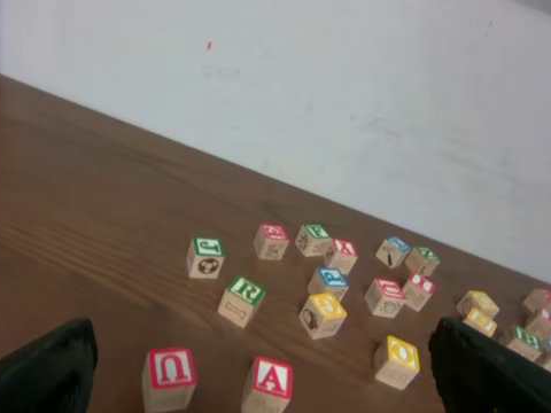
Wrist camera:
Can you tell me whether the spot at pixel (219, 380) or the spot at pixel (23, 380) is closer to the camera?
the spot at pixel (23, 380)
I want to know how far the spot at pixel (439, 247) is from the spot at pixel (225, 244). (in millimeters)
roughly 384mm
Estimate, in the real 3D scene, the distance from the spot at pixel (59, 163) to the spot at pixel (255, 91). (in millimeters)
roughly 298mm
The spot at pixel (255, 91) is how far from the camera? (in millimeters)
roughly 579mm
